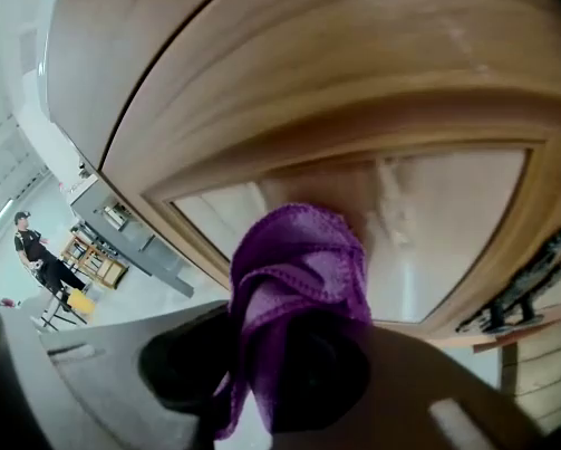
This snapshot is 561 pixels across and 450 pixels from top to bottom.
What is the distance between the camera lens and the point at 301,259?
0.099 meters

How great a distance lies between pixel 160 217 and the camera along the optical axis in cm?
12.4

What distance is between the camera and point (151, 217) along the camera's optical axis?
127 millimetres

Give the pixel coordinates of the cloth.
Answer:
[299, 267]

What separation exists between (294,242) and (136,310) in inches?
60.49

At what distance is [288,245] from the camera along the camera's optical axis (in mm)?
102

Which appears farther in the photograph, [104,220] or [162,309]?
[162,309]

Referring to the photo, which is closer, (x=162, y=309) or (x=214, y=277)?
(x=214, y=277)

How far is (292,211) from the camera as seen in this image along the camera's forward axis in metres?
0.098

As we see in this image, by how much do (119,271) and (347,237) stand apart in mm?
2230

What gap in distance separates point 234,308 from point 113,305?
2057 mm

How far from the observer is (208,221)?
0.122 metres

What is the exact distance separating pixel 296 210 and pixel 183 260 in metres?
0.927

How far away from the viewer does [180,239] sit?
0.477ft

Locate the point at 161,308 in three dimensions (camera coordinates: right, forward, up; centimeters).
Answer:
(-76.6, 88.3, -56.9)

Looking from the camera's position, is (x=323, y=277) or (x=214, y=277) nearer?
(x=323, y=277)

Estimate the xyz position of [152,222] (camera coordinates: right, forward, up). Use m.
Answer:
(-0.122, 0.134, 0.001)

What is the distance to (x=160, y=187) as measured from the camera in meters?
0.094
